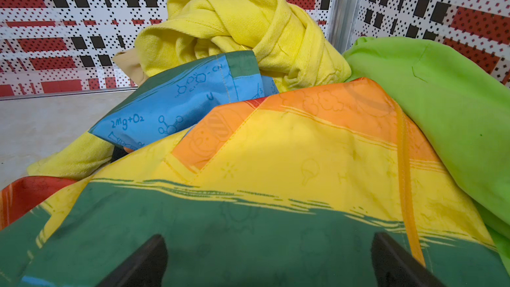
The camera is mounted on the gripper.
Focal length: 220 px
If the lime-green cloth @ (464, 107) were pushed a little toward the left edge of the frame, would it get farther from the centre?

No.

If the camera swivels sideways, in which direction, left or right, does the lime-green cloth @ (464, 107) get centred before it is lost?

Right.

